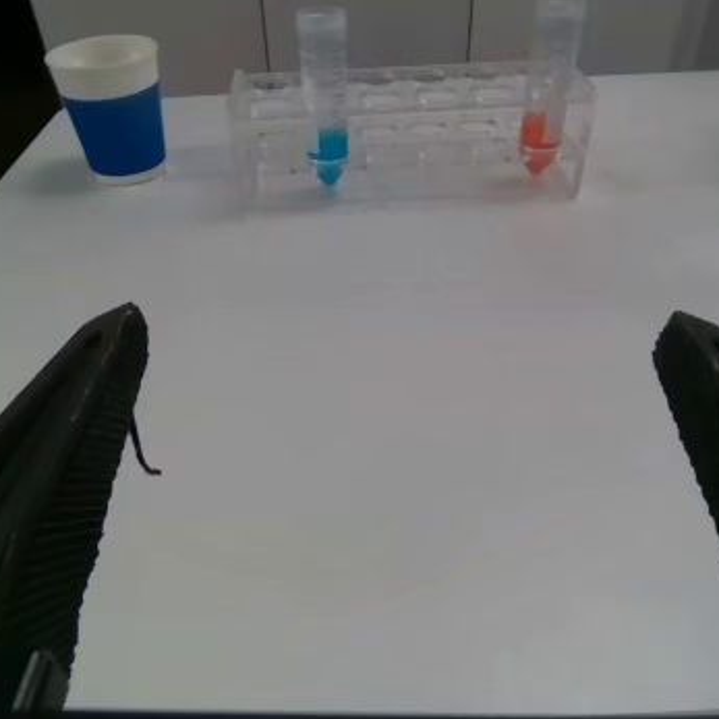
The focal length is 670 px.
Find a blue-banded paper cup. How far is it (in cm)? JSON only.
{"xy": [104, 67], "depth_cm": 44.3}
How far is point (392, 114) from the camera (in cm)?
43.4
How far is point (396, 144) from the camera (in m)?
0.45
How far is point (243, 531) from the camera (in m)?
0.27
